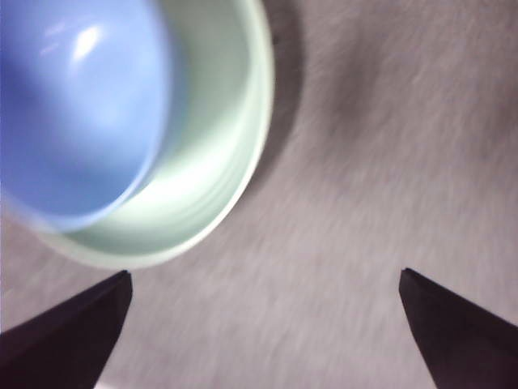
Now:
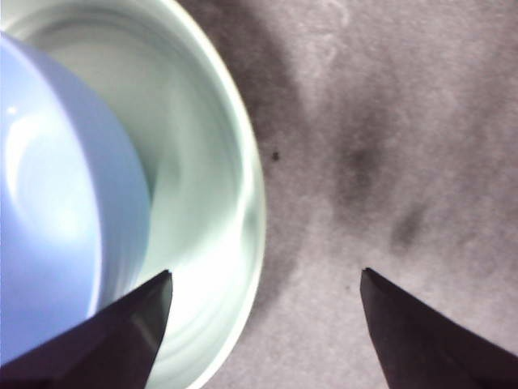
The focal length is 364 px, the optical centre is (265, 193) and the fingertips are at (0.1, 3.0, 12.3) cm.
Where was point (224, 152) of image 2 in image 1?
[239, 49]
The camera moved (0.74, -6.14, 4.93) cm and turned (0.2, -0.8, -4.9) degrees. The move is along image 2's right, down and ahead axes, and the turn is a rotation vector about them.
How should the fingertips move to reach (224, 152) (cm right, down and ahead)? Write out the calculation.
Same point in image 1: (239, 49)
Lens distortion: small
With the camera's turn undone = (239, 49) rotated by (-0.2, 0.8, 4.9) degrees = (256, 49)
Disparity in y = 49 − 152 = -103 px
Pixels from centre = 49 − 193 = -144 px
Depth = (focal length × move down − pixels from centre × move ahead) / disparity = (364 × (-6.14) − (-144) × 4.93) / (-103) = (-2234.96 − (-709.92)) / (-103) = -1525.04 / (-103) = 14.8 cm
Right of the camera = (x − centre x) × depth / focal length = (224 − 265) × 14.8 / 364 = -1.7 cm
Down from the camera = (y − centre y) × depth / focal length = (152 − 193) × 14.8 / 364 = -1.7 cm
From the fingertips = (right, down, depth) − fingertips = (-1.7, -1.7, 14.8) − (0.1, 3.0, 12.3) = (-1.8, -4.7, 2.5) cm
Between the fingers? no
